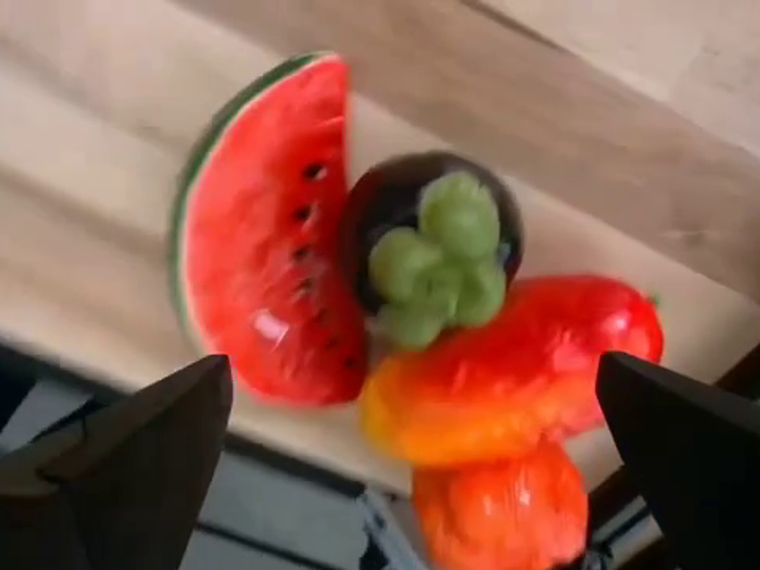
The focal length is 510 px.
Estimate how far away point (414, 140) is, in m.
0.19
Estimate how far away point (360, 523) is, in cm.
31.2
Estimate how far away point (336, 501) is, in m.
0.31
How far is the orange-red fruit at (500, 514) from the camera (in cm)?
21.9
